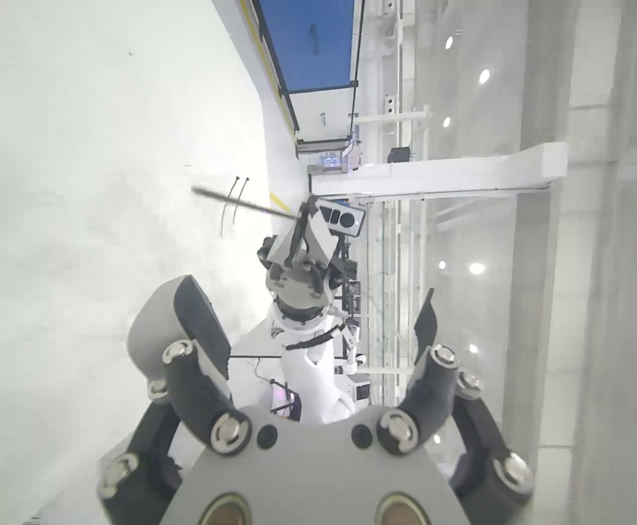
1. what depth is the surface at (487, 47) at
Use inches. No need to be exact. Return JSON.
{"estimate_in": 100}
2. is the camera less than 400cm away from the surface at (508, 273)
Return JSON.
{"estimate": true}
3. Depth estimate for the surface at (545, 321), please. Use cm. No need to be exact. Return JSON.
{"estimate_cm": 210}
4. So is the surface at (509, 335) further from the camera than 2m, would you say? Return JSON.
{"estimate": true}
